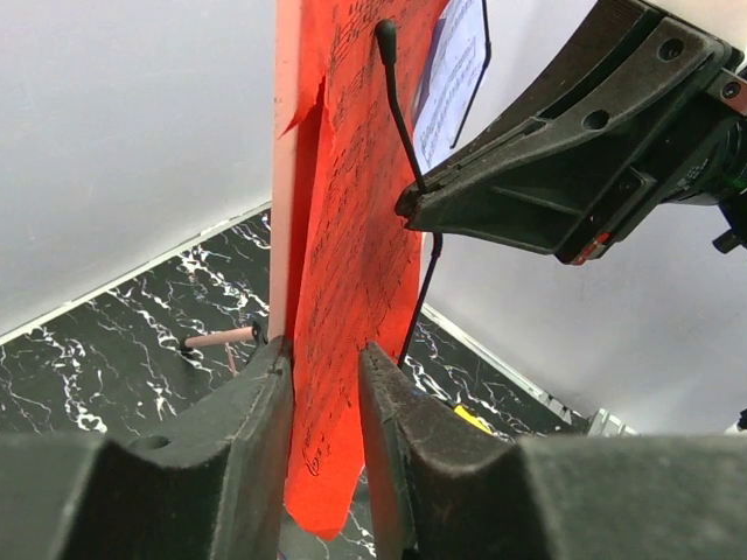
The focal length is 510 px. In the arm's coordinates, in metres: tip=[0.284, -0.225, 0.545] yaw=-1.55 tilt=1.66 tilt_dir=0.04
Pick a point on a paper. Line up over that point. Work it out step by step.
Paper: pixel (360, 285)
Where the gripper would land: (315, 363)
Error right in the image ≈ 0.019 m
Error up in the image ≈ 0.046 m
Image right, in the arm's axes = (cos(yaw), sin(yaw)) = (cos(-1.55), sin(-1.55)) = (0.021, -1.000)
Image up, in the arm's axes = (-sin(yaw), cos(yaw)) = (1.000, 0.021)
Move = error right × image right + error up × image up = 0.019 × (0.021, -1.000) + 0.046 × (1.000, 0.021) = (0.046, -0.018) m
Goal = tip + move = (0.284, -0.225) + (0.046, -0.018) = (0.330, -0.243) m
Distance to move = √(0.046² + (-0.018)²) = 0.049 m
Lined up before moving (within 0.02 m)? 0.049 ≥ 0.02, so no
